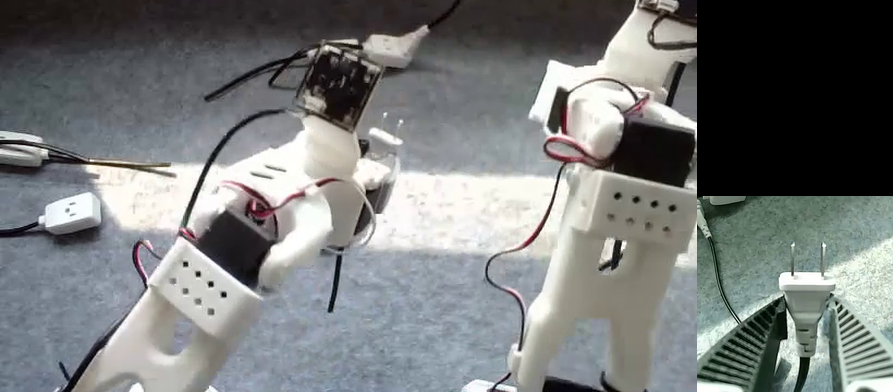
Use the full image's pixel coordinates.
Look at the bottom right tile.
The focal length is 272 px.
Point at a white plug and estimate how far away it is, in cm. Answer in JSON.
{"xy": [806, 296], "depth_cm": 11.9}
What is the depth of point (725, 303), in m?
0.29
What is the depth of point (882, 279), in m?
0.32
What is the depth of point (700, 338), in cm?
27.0
